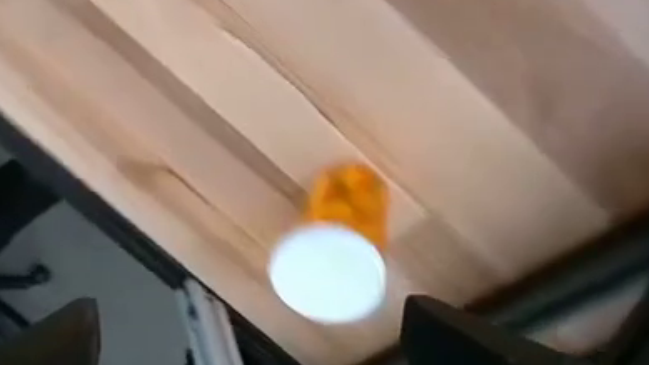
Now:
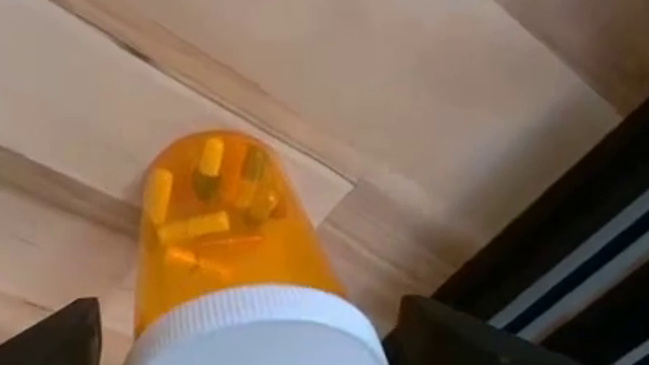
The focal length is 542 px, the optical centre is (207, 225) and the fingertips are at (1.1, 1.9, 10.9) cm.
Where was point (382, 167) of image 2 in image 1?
[450, 210]
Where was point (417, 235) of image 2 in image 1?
[465, 256]
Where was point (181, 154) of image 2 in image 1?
[334, 169]
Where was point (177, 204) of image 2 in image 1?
[328, 195]
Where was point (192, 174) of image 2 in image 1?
[339, 182]
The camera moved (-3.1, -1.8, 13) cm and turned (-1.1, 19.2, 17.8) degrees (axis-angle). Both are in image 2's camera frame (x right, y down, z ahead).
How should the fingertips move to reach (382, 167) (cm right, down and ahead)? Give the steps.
Match in image 1: (450, 210)
Lens distortion: small
With the camera's turn undone = (450, 210) rotated by (1.1, -19.2, -17.8) degrees = (241, 160)
Parallax in x = 241 - 382 = -141 px
Pixels from centre = 241 - 207 = 34 px
Depth = (focal length * move right - pixels from centre * move ahead) / parallax = (542 * (-3.1) - 34 * 13) / (-141) = (-1680.2 - 442) / (-141) = -2122.2 / (-141) = 15.1 cm
Right of the camera = (x - centre x) * depth / focal length = (382 - 207) * 15.1 / 542 = 4.9 cm
Down from the camera = (y - centre y) * depth / focal length = (167 - 225) * 15.1 / 542 = -1.6 cm
Offset = (right, down, depth) - fingertips = (4.9, -1.6, 15.1) - (1.1, 1.9, 10.9) = (3.8, -3.5, 4.2) cm
Between the fingers? no
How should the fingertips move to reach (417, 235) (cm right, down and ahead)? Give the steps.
Match in image 1: (465, 256)
Lens distortion: small
With the camera's turn undone = (465, 256) rotated by (1.1, -19.2, -17.8) degrees = (265, 197)
Parallax in x = 265 - 417 = -152 px
Pixels from centre = 265 - 207 = 58 px
Depth = (focal length * move right - pixels from centre * move ahead) / parallax = (542 * (-3.1) - 58 * 13) / (-152) = (-1680.2 - 754) / (-152) = -2434.2 / (-152) = 16.0 cm
Right of the camera = (x - centre x) * depth / focal length = (417 - 207) * 16.0 / 542 = 6.2 cm
Down from the camera = (y - centre y) * depth / focal length = (235 - 225) * 16.0 / 542 = 0.3 cm
Offset = (right, down, depth) - fingertips = (6.2, 0.3, 16.0) - (1.1, 1.9, 10.9) = (5.1, -1.6, 5.1) cm
Between the fingers? no
